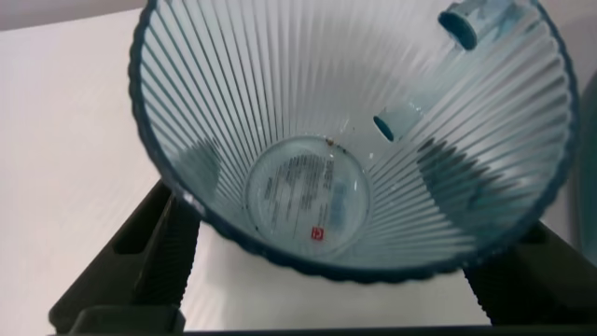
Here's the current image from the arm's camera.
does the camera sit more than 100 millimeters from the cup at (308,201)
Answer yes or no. Yes
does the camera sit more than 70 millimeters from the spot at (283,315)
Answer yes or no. Yes
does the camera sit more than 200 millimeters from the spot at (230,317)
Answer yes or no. No
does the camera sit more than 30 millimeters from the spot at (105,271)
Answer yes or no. Yes
